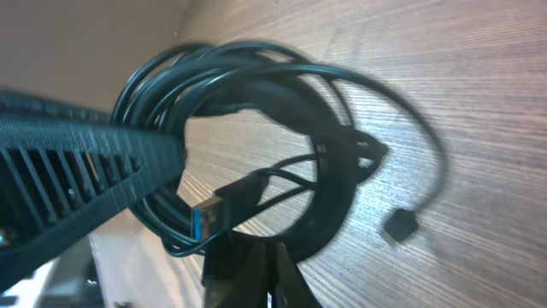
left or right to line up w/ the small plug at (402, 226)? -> Right
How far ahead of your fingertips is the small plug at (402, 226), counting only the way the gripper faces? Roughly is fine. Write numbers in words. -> Three inches
